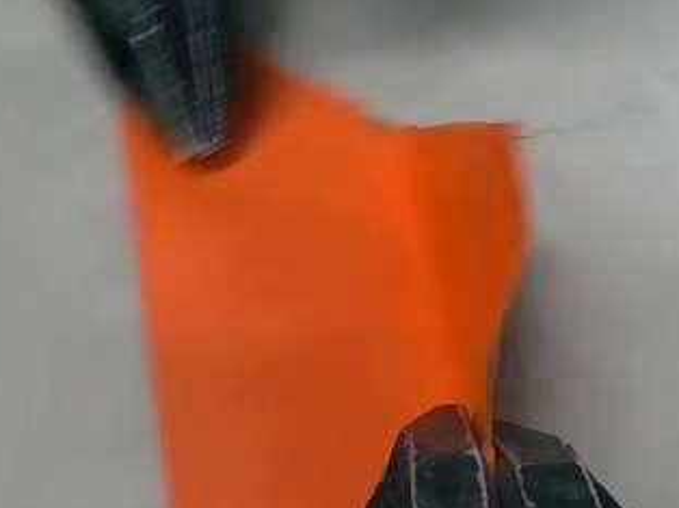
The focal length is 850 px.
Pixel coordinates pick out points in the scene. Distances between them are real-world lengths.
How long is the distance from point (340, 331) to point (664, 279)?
0.050 meters

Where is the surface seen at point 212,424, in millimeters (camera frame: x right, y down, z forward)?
(-16, 22, 109)

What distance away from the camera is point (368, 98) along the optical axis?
0.140m

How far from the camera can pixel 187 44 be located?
127 mm

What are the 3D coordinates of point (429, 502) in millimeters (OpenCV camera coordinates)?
(8, 22, 71)

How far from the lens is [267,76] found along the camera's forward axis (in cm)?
14.1

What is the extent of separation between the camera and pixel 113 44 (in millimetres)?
128

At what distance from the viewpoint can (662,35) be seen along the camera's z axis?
0.152 m

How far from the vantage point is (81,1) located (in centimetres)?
13.0

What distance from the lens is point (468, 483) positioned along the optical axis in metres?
0.073

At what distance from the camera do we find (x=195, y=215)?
12.8 cm

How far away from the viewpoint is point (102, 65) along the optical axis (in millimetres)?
132

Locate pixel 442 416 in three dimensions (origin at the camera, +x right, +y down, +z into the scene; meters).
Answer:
(0.011, 0.017, 0.088)

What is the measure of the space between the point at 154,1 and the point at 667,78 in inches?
3.38

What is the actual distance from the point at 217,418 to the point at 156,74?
0.051 meters

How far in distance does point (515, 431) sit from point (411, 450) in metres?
0.012

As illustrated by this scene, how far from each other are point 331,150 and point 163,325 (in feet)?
0.126
